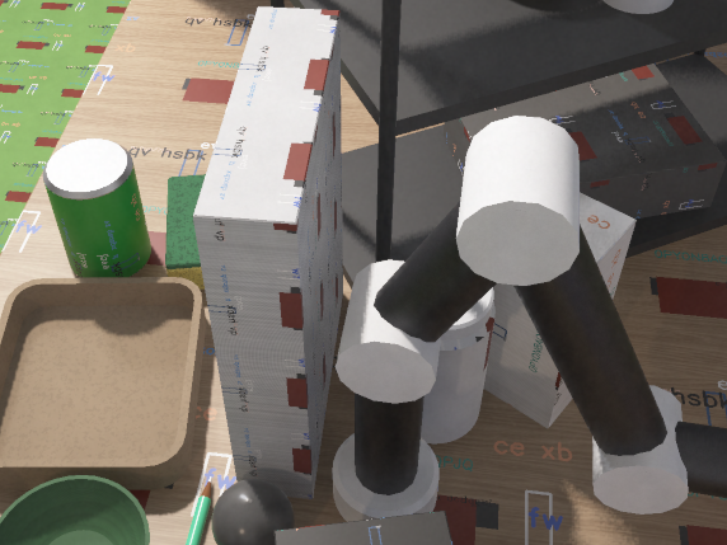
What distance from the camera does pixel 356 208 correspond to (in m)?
0.889

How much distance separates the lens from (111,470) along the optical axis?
68.7cm

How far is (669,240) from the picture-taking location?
0.877 m

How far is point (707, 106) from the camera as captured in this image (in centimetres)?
99.3

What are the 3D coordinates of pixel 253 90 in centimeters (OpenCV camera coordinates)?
(-6.5, -10.8, 57.0)

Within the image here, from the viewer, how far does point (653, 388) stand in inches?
25.11

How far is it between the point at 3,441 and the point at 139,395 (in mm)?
107

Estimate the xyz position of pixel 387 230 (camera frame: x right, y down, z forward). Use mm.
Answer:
(17, -30, 700)

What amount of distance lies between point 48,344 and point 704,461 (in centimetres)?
50.7

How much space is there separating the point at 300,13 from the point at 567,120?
348mm

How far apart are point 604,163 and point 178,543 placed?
47.4 centimetres

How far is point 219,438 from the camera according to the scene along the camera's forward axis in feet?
2.418

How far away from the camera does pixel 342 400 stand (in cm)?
76.2

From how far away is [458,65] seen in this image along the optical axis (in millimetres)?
677

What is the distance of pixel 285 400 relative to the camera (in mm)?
614

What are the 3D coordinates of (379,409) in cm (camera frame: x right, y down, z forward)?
(1.0, 8.4, 59.4)
